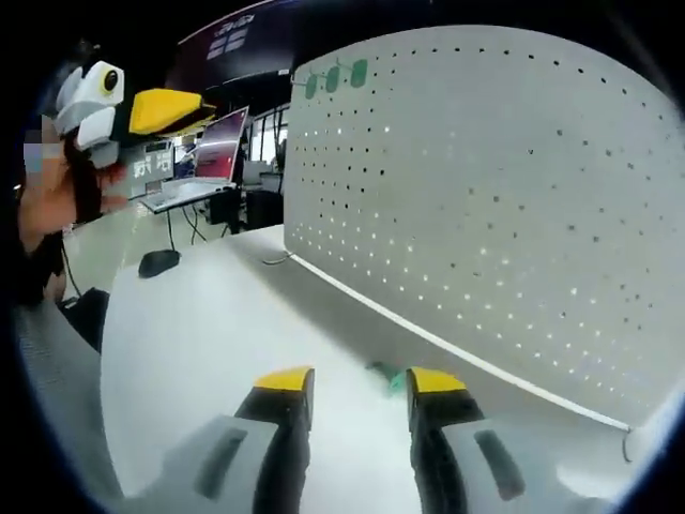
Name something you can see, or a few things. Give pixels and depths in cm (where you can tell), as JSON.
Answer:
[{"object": "laptop", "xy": [209, 162], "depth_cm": 61.4}, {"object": "loose green hook", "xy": [386, 374], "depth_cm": 20.5}, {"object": "dark mouse", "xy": [160, 260]}, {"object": "plate", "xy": [514, 182], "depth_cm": 15.0}]

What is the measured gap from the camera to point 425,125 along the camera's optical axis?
18.9 centimetres

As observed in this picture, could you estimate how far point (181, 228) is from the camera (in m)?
2.742

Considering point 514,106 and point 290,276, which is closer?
point 514,106

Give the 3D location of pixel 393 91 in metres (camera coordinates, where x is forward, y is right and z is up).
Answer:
(0.197, 0.042, 0.190)

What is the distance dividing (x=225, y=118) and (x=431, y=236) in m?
0.770

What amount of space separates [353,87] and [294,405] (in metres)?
0.321

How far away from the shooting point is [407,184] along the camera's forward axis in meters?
0.224

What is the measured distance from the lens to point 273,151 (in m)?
4.024

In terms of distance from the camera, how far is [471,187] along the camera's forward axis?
17.9cm

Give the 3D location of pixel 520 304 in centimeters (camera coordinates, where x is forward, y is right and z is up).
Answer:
(17.0, 15.6, -4.0)

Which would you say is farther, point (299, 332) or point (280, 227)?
point (280, 227)

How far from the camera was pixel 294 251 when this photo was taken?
1.361ft

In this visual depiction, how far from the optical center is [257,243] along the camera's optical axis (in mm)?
476

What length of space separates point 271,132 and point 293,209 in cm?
477.4

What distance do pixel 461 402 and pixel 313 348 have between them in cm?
18.6

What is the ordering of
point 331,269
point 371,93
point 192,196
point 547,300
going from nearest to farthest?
point 547,300 → point 371,93 → point 331,269 → point 192,196

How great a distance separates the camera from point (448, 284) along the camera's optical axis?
221mm
